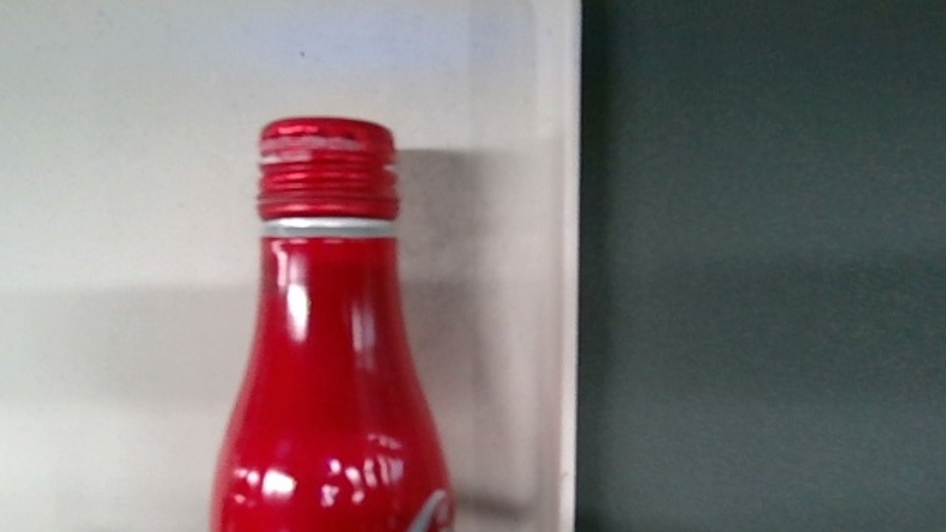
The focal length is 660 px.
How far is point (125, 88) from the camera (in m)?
0.175
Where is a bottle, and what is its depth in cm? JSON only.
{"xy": [332, 496], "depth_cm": 12.6}
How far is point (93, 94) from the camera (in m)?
0.177
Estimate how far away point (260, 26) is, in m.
0.166
